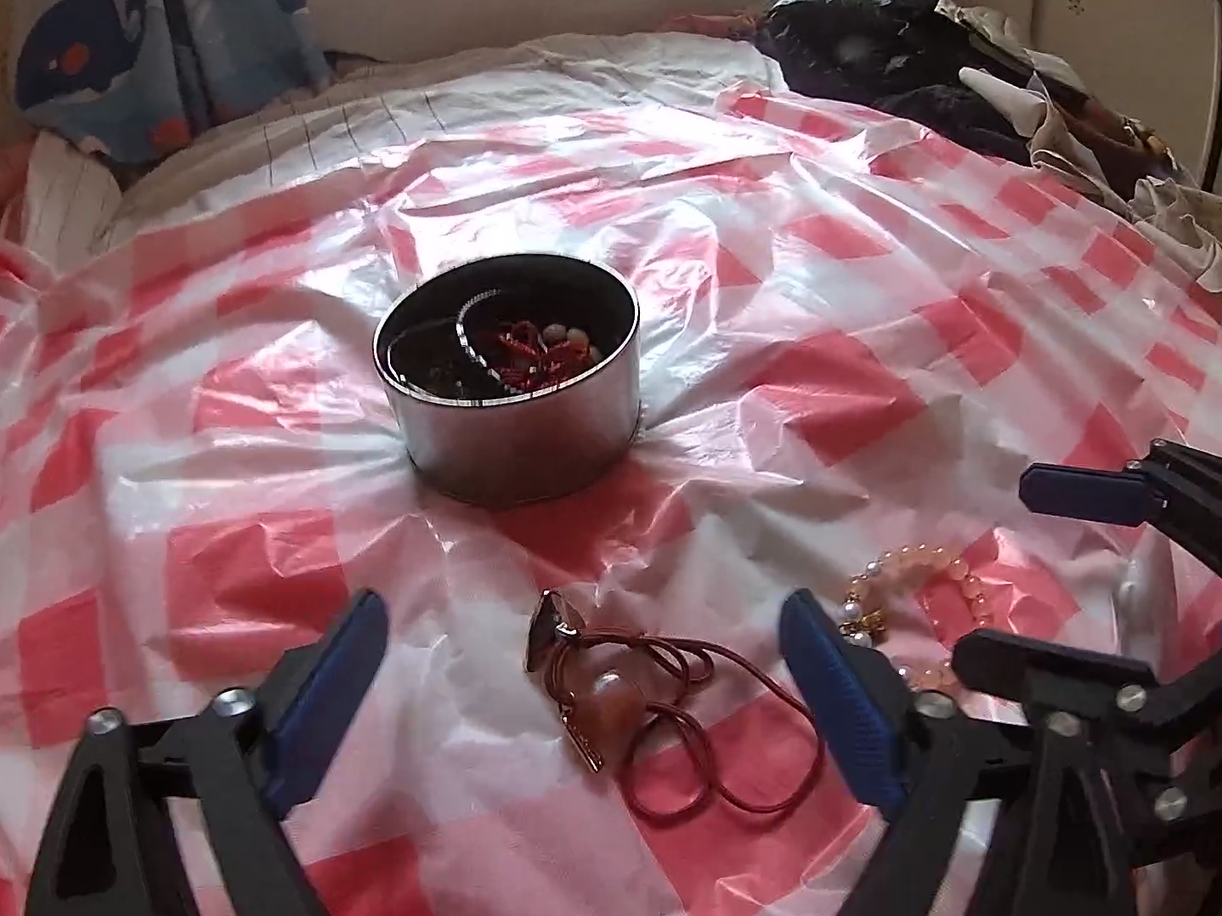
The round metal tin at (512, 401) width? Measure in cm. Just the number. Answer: 8.3
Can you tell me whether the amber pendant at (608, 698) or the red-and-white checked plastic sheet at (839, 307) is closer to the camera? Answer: amber pendant
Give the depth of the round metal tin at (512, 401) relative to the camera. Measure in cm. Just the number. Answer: 15.1
